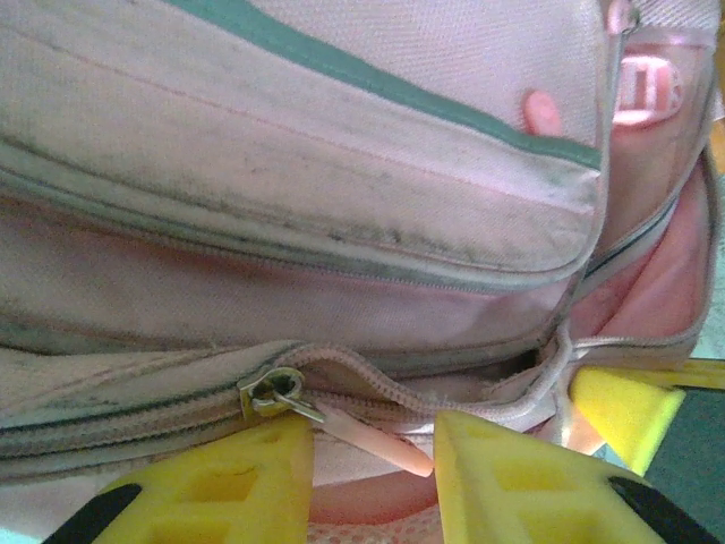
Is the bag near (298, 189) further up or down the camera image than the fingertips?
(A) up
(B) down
(A)
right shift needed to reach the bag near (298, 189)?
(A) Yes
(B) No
(B)
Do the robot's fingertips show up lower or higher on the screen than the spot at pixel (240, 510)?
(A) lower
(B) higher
(B)
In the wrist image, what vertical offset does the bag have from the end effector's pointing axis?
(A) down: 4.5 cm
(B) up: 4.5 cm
(B)
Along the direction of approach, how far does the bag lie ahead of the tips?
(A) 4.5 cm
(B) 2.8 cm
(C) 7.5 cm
(B)
